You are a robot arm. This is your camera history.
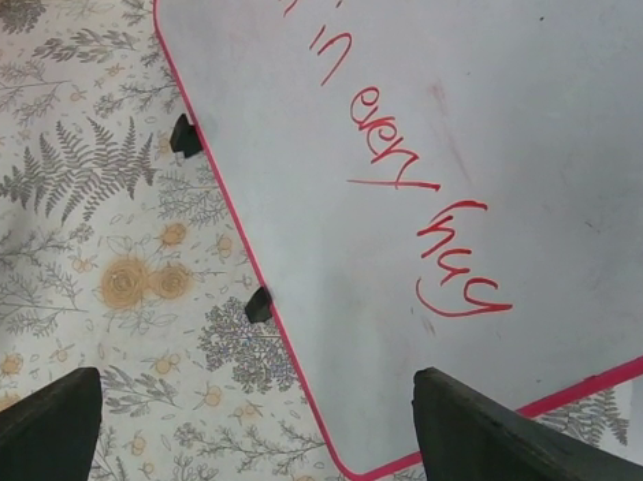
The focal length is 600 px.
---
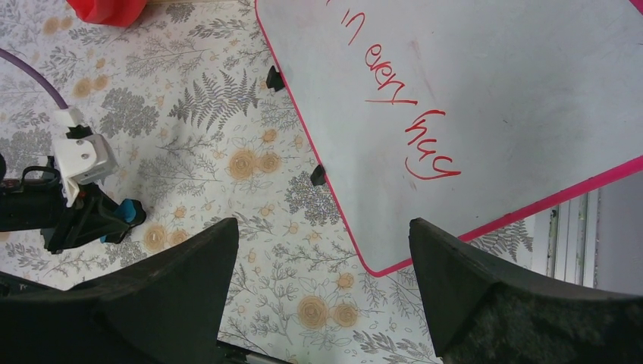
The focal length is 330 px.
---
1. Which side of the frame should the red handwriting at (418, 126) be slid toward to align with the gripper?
left
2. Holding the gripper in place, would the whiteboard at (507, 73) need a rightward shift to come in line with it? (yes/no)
no
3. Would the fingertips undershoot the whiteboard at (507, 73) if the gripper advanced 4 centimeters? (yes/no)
yes
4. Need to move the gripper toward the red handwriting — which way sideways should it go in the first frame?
right
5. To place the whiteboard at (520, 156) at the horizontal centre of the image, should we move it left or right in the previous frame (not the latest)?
left
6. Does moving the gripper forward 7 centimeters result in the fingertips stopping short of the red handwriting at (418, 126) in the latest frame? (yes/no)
yes
